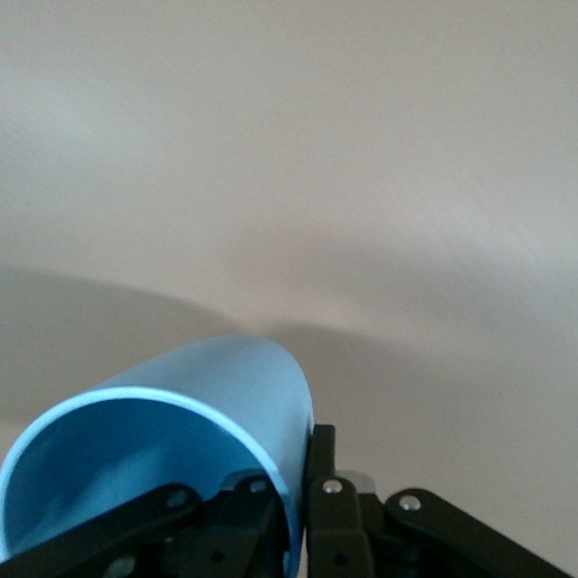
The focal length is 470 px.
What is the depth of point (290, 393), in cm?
17.0
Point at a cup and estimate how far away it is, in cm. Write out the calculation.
Pixel: (207, 416)
Edge pixels: (15, 442), (304, 459)
Size in pixels = √((304 - 15)² + (459 - 442)²) = 289 px
Real size ≈ 7.8 cm
Depth = focal length · real size / size in pixels = 470 · 7.8 / 289 = 12.7 cm
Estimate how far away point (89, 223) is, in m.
0.23
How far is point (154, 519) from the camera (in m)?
0.10
